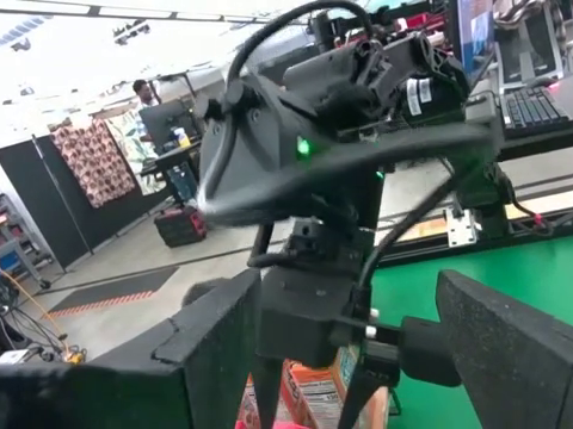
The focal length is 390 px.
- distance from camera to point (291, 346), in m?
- 0.198 metres
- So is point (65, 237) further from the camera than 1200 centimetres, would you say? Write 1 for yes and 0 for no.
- 0
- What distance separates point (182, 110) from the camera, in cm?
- 426.3 centimetres
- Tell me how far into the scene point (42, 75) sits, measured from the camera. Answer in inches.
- 204.6 inches
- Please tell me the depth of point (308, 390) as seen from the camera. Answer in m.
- 0.354 metres
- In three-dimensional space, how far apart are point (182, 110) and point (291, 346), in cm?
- 438.1 centimetres
